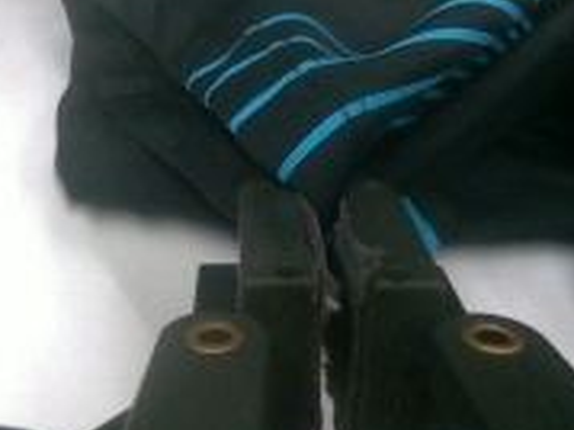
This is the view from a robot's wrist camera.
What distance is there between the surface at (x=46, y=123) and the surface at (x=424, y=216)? about 9.1 centimetres
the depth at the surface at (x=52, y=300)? about 14.2 centimetres
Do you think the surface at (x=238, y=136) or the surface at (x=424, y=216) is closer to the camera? the surface at (x=238, y=136)
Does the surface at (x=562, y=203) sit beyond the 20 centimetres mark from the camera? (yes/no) no
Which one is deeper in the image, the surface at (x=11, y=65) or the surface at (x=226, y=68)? the surface at (x=11, y=65)
